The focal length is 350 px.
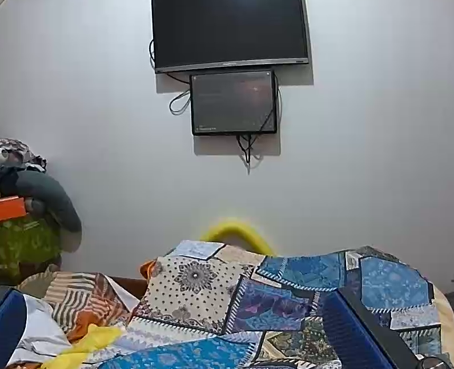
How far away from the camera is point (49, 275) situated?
4.080ft

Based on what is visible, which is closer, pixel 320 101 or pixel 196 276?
pixel 196 276

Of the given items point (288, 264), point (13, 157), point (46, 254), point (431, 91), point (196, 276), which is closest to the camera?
point (196, 276)

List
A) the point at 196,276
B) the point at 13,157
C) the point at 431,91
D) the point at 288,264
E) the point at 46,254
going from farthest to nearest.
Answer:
the point at 46,254, the point at 13,157, the point at 431,91, the point at 288,264, the point at 196,276

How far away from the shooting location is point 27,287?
1.17m

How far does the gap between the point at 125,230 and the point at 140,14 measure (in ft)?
3.84

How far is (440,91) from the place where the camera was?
146.1cm

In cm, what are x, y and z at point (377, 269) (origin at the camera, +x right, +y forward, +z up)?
(43.1, 91.6, -23.2)

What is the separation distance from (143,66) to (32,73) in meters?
0.75

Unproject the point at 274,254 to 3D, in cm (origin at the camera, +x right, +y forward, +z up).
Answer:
(23.8, 171.1, -34.1)

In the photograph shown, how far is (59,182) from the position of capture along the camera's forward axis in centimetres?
186.9

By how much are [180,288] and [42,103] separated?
156.1cm

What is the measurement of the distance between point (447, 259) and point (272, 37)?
4.610 feet

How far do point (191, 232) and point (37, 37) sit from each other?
1.49 metres

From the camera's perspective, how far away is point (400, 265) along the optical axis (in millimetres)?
912

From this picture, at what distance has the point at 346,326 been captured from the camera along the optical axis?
0.10 metres

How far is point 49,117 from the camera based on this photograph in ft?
6.02

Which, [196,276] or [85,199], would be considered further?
[85,199]

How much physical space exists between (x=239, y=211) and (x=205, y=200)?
17.8 centimetres

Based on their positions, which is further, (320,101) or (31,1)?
(31,1)

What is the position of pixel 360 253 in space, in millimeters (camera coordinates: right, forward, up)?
(407, 997, -201)

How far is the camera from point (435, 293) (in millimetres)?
783

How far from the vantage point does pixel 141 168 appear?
1.78 m
